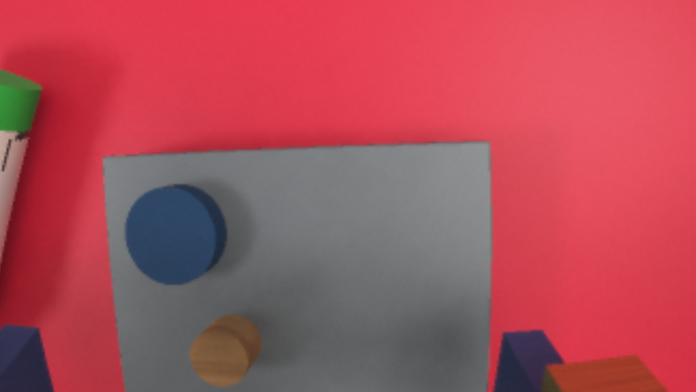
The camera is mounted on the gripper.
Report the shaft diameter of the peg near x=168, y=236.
2.7 cm.
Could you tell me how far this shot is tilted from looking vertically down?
9°.
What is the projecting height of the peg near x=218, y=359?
1.5 cm.
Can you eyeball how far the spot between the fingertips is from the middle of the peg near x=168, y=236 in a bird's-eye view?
4.3 cm.
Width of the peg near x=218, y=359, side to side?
1.7 cm.
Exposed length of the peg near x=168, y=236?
1.0 cm.
